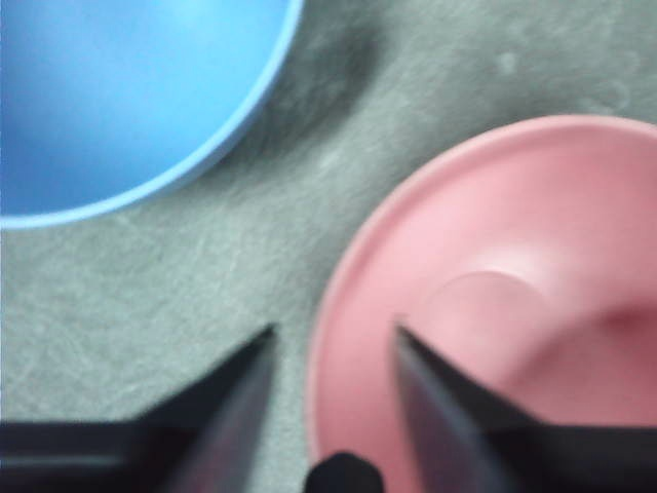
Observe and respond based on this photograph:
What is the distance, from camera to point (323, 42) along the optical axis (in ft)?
0.65

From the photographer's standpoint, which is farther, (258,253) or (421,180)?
(258,253)

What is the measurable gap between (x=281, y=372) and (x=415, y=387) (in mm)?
97

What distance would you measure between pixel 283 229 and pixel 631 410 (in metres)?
0.15

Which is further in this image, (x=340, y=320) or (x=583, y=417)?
(x=583, y=417)

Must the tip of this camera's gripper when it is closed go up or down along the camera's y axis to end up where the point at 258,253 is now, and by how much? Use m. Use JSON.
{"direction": "up", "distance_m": 0.022}

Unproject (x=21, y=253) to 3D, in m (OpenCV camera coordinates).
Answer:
(-0.127, 0.003, 0.186)

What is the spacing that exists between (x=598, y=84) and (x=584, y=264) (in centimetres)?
8.6

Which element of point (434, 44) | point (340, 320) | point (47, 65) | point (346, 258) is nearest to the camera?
point (346, 258)

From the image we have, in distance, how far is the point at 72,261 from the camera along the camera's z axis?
188 mm

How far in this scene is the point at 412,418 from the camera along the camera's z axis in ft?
0.37

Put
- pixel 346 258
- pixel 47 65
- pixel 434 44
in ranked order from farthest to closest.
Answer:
pixel 434 44 > pixel 47 65 > pixel 346 258

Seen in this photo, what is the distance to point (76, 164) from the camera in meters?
0.15

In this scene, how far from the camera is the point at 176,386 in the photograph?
19.1 centimetres

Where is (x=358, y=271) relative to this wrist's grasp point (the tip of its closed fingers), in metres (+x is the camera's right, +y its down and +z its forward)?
(0.007, -0.018, 0.005)

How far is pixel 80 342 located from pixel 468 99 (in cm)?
19.2

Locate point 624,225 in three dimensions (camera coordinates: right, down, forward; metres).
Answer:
(0.100, -0.007, 0.162)

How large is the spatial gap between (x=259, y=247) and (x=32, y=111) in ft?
0.31

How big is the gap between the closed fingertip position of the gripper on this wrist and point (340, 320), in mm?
11

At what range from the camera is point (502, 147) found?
0.13 meters

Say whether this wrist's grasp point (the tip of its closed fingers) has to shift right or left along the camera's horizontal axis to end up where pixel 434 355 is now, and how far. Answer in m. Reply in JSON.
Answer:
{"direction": "right", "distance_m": 0.023}

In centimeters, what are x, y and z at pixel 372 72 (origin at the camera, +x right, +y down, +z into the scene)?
(1.5, -7.4, 19.9)

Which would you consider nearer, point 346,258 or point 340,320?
point 346,258

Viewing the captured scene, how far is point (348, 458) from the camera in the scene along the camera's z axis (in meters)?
0.14

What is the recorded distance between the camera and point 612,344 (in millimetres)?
181

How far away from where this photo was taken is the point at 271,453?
7.61 inches

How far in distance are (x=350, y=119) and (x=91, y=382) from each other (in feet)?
0.50
